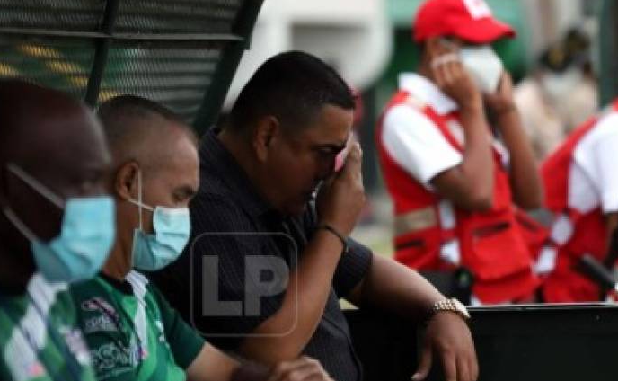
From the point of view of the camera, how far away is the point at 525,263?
6356mm

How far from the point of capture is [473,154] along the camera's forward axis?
6.23m

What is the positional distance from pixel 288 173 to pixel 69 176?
4.22ft

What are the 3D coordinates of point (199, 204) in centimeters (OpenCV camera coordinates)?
(-24, 3, 413)

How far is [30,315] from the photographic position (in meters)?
3.01

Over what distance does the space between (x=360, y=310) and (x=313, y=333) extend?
1.48 ft

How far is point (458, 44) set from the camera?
6.56 meters

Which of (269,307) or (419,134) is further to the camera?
(419,134)

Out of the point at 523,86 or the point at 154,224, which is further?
the point at 523,86

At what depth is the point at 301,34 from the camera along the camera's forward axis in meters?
26.4

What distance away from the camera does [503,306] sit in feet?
15.2

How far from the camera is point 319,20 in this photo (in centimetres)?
2510

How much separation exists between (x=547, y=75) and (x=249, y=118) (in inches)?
574

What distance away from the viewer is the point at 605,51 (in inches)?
350

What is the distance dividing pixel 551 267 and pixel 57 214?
3.88m

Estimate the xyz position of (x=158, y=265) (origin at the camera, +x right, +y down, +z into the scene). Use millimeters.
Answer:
(-286, 142, 3599)

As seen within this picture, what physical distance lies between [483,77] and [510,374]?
7.18 ft

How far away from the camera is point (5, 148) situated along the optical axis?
9.67 feet

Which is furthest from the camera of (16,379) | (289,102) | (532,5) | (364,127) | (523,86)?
(532,5)

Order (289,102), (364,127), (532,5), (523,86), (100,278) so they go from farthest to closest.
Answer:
(532,5) > (364,127) > (523,86) > (289,102) > (100,278)

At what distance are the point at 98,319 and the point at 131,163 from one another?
0.37m

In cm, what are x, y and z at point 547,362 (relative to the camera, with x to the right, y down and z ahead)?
(58, 42, 463)

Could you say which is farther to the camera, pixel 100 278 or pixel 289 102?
pixel 289 102
